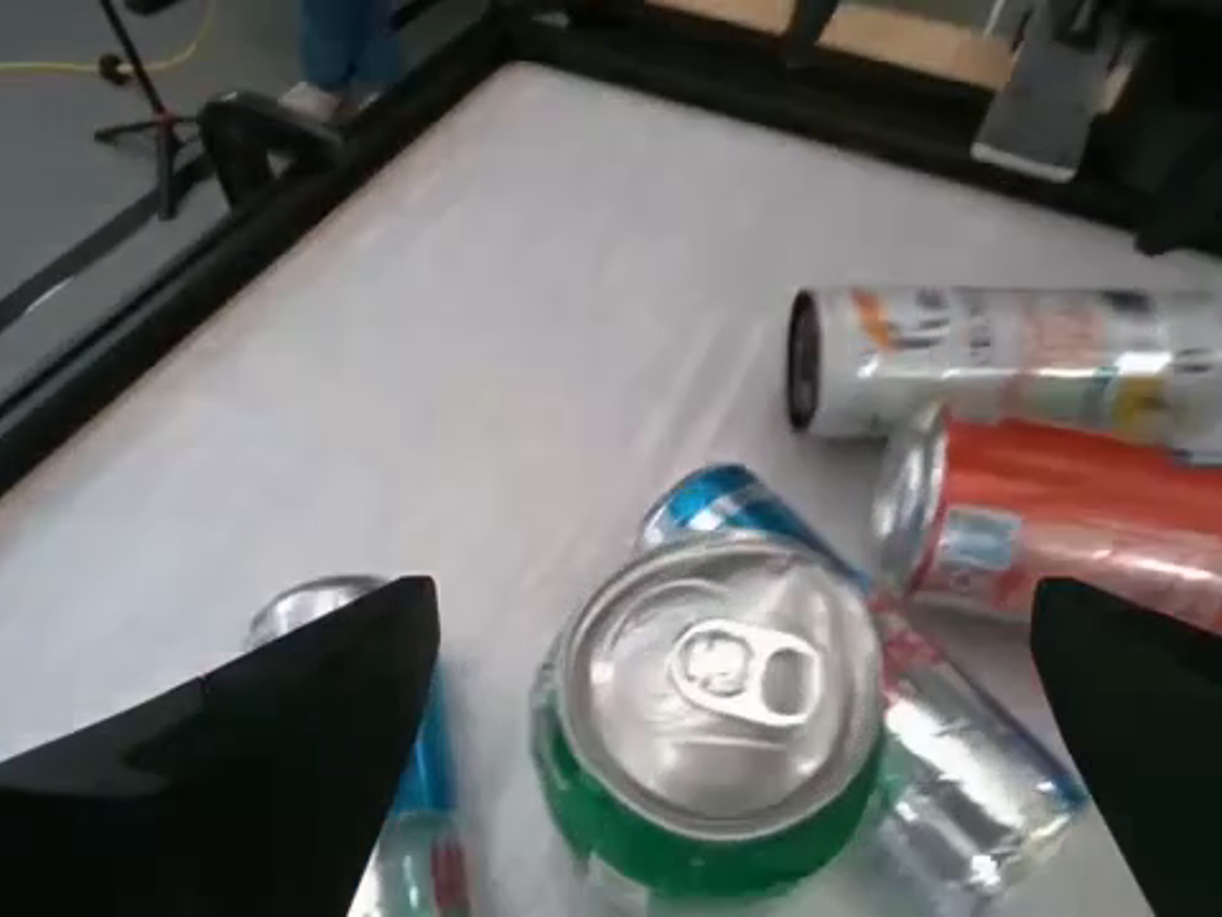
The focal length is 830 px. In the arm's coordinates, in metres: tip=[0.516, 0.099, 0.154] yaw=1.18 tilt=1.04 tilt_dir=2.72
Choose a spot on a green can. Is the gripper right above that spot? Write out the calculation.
Green can: at (709, 678)
Spot straight below the gripper: (708, 695)
Gap right in the picture ~ 0.000 m
Gap up in the picture ~ 0.003 m
Picture right, in the arm's axes = (cos(yaw), sin(yaw)) = (cos(1.18), sin(1.18)) = (0.381, 0.925)
Picture up, in the arm's axes = (-sin(yaw), cos(yaw)) = (-0.925, 0.381)
Move = gap right * picture right + gap up * picture up = 0.000 * (0.381, 0.925) + 0.003 * (-0.925, 0.381) = (-0.003, 0.001) m
Goal = tip + move = (0.516, 0.099) + (-0.003, 0.001) = (0.513, 0.100) m
Length of the move = sqrt((-0.003)**2 + 0.001**2) = 0.003 m
Lined up (within 0.02 m)? 0.003 < 0.02, so yes
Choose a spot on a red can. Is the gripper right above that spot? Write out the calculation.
Red can: at (1019, 500)
Spot straight below the gripper: (708, 695)
Gap right in the picture ~ 0.099 m
Gap up in the picture ~ 0.088 m
Picture right, in the arm's axes = (cos(yaw), sin(yaw)) = (cos(1.18), sin(1.18)) = (0.381, 0.925)
Picture up, in the arm's axes = (-sin(yaw), cos(yaw)) = (-0.925, 0.381)
Move = gap right * picture right + gap up * picture up = 0.099 * (0.381, 0.925) + 0.088 * (-0.925, 0.381) = (-0.044, 0.125) m
Goal = tip + move = (0.516, 0.099) + (-0.044, 0.125) = (0.472, 0.224) m
Length of the move = sqrt((-0.044)**2 + 0.125**2) = 0.133 m
Lined up (within 0.02 m)? 0.133 >= 0.02, so no
